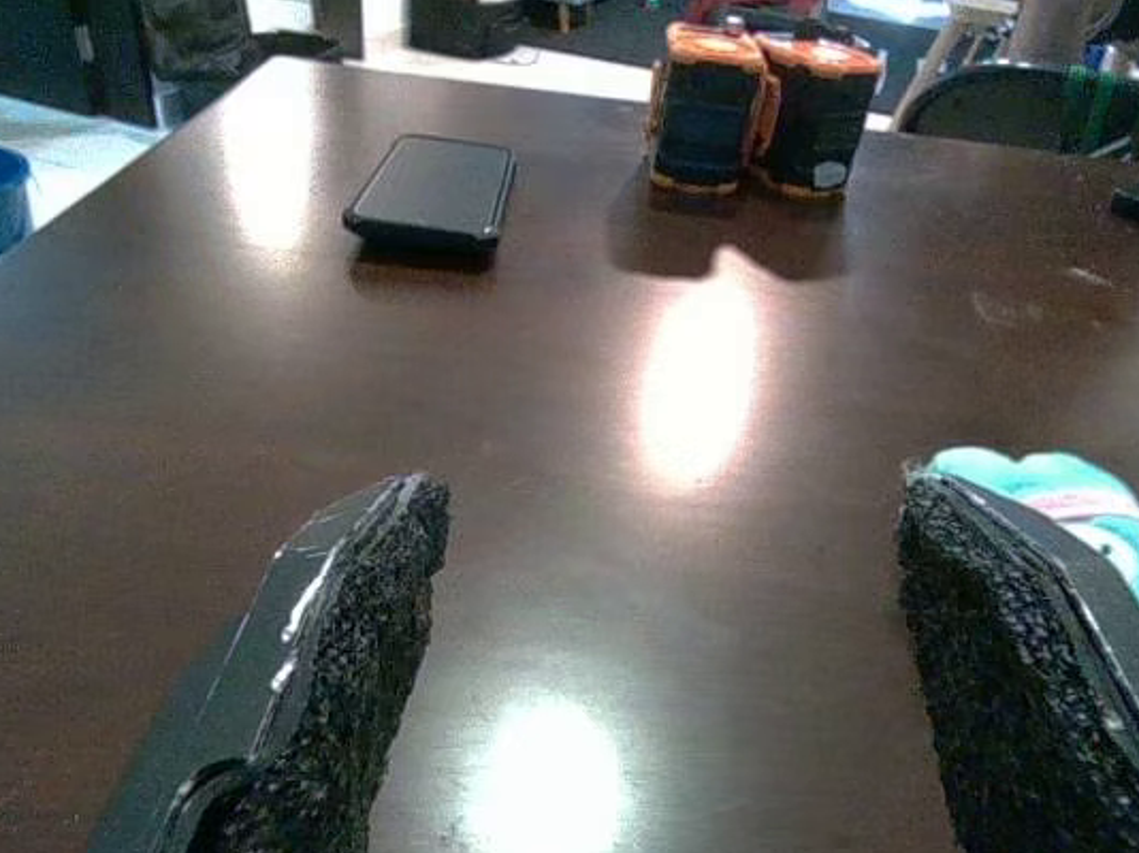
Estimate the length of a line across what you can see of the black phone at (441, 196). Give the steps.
True span ≈ 7.3 cm
Edges: (364, 187), (506, 205)
Apparent span = √((506 − 364)² + (205 − 187)²) = 143 px
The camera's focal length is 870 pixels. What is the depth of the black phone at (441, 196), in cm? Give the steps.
Depth = focal length × true span / apparent span = 870 × 7.3 / 143 = 44.4 cm
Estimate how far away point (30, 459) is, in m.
0.265
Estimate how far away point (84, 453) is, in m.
0.270
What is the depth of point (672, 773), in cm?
19.9
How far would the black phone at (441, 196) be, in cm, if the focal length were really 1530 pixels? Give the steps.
Depth = focal length × true span / apparent span = 1530 × 7.3 / 143 = 78.1 cm
